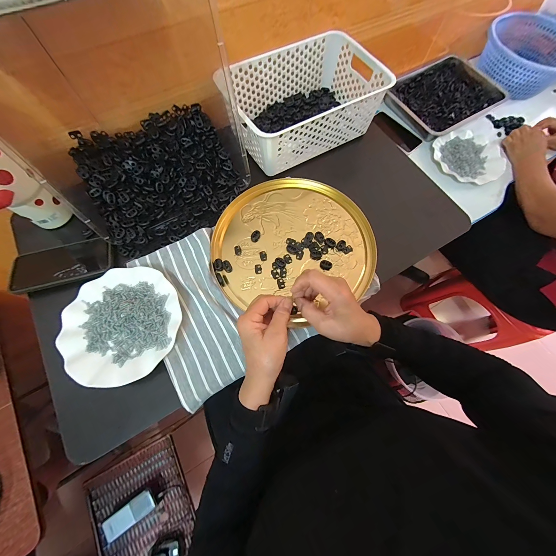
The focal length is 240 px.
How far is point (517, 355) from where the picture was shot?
123.1cm

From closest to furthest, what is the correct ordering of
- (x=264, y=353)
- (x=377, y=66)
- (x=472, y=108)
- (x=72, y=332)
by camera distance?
(x=264, y=353) < (x=72, y=332) < (x=377, y=66) < (x=472, y=108)

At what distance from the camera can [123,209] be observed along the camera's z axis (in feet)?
1.438

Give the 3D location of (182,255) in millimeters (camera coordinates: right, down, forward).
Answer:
(-178, -42, 444)

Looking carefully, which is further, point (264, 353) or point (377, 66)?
point (377, 66)

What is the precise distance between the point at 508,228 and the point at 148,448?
117.3 centimetres

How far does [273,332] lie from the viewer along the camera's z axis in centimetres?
30.4

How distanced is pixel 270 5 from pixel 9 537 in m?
1.132

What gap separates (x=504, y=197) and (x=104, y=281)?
37.34 inches

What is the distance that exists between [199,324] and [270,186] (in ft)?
0.996

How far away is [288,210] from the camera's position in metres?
0.477

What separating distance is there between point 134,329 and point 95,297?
0.312 feet

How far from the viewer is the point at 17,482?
499mm

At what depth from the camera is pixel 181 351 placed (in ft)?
1.250

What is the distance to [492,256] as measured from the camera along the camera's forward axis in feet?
2.192

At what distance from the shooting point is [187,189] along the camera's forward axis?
18.38 inches

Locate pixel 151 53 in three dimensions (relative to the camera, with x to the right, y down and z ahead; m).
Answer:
(-0.209, -0.370, 0.393)

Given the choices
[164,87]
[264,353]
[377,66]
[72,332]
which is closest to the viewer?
[264,353]

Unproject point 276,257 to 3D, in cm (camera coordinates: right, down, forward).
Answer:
(-0.3, -3.8, 43.9)

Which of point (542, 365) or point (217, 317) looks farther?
point (542, 365)

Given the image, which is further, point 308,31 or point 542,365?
point 542,365

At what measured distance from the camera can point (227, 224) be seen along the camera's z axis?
463 mm

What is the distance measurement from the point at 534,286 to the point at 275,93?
0.820 m
